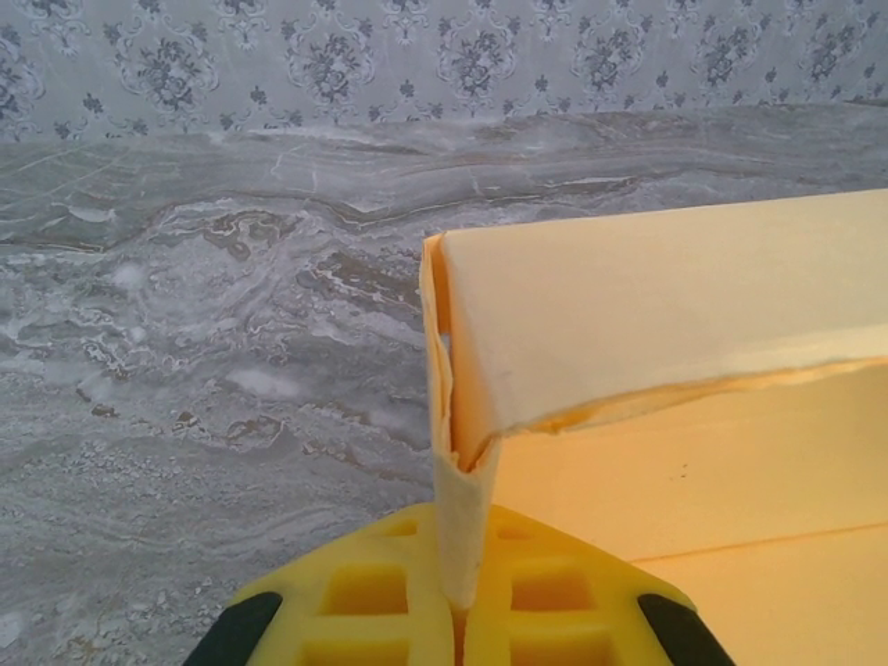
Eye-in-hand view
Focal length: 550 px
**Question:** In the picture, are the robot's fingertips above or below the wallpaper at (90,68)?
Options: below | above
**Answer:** below

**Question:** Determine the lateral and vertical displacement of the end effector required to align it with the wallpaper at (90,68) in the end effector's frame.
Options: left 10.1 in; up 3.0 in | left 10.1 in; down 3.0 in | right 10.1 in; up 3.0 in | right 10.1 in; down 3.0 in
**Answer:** left 10.1 in; up 3.0 in

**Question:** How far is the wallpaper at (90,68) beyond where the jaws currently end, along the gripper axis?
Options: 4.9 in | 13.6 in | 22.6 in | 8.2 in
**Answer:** 13.6 in

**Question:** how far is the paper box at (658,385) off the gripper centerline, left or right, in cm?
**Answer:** Right 1.9 cm.

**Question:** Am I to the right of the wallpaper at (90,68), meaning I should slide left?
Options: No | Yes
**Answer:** Yes

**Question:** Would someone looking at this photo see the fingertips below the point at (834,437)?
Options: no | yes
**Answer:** yes

